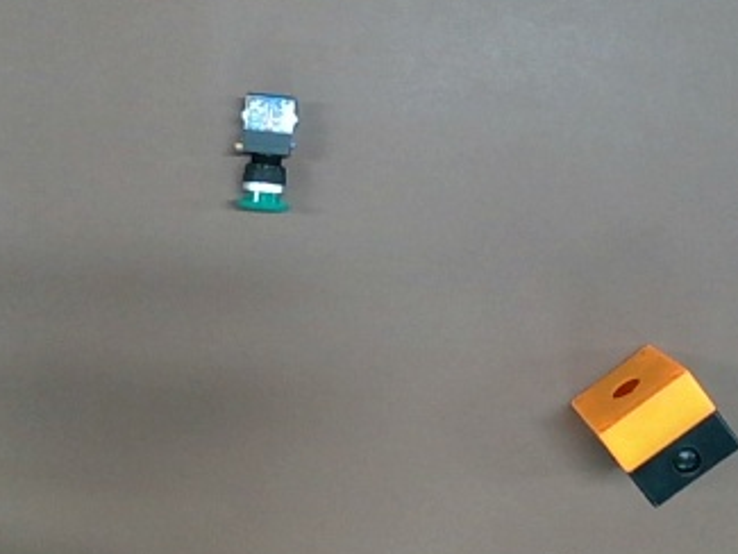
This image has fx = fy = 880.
The surface at [580, 480] is at a depth of 66.5 cm.
As far as I can tell, the surface at [14, 359] is 63.4 cm from the camera.
The z-distance from the camera to the surface at [521, 364] is 64.8 cm.
The depth of the surface at [391, 416] is 65.2 cm.
The straight-line distance between the surface at [598, 207] and the surface at [14, 359] is 43.6 cm.
The surface at [448, 366] lies at roughly 64.6 cm from the camera.
From the viewpoint of this photo, the surface at [389, 130] is 61.5 cm away.
In this image, the depth of the surface at [598, 207] is roughly 63.0 cm.
